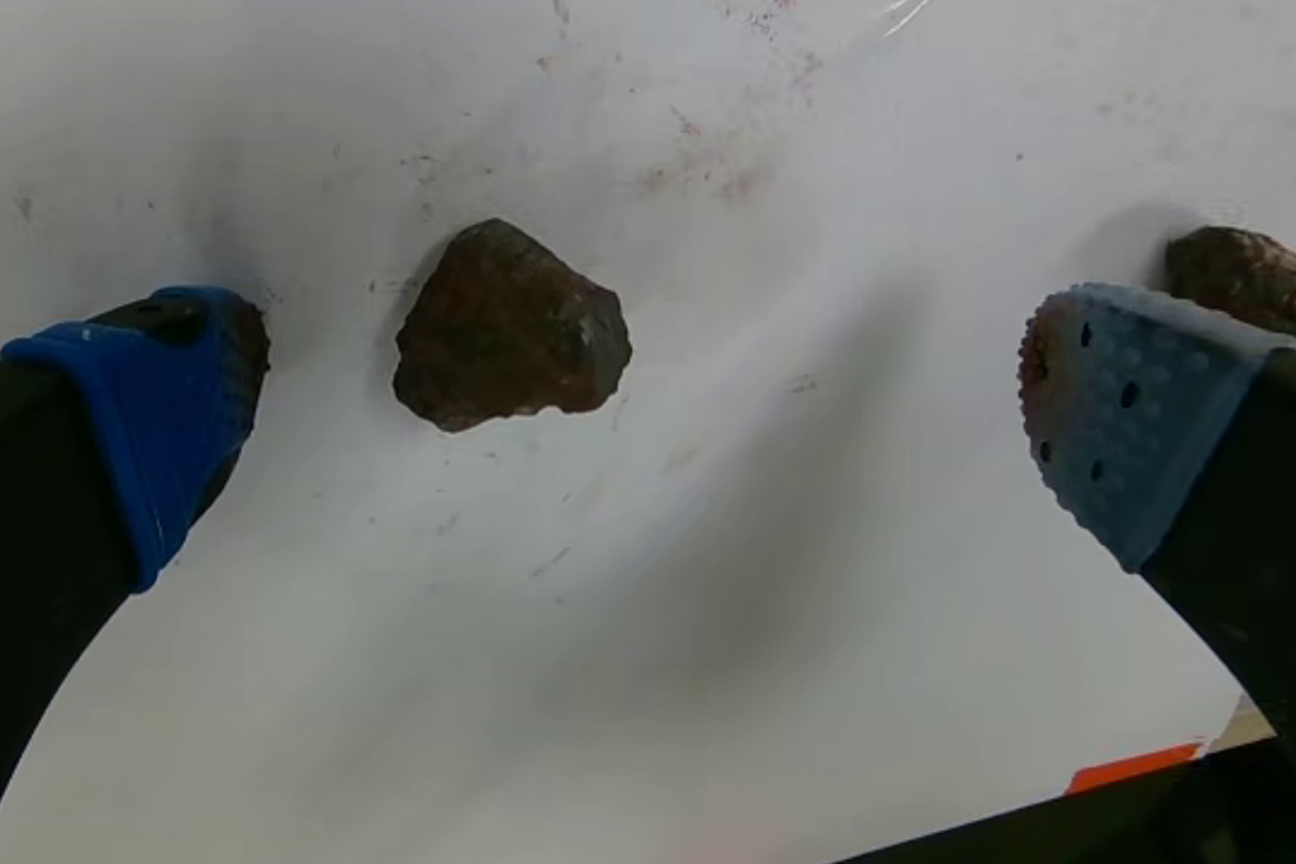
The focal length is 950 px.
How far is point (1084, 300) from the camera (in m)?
0.100
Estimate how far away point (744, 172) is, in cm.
12.3
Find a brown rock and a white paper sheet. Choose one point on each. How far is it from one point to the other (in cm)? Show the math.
Brown rock: pixel (508, 336), depth ≈ 10.8 cm
White paper sheet: pixel (771, 616), depth ≈ 16.7 cm
Gap across the image ≈ 6.6 cm
Depth gap = 16.7 − 10.8 = 5.9 cm
Straight-line distance = √(gap across the image² + depth gap²) = √(6.6² + 5.9²) = 8.9 cm
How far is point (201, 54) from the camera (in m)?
0.102
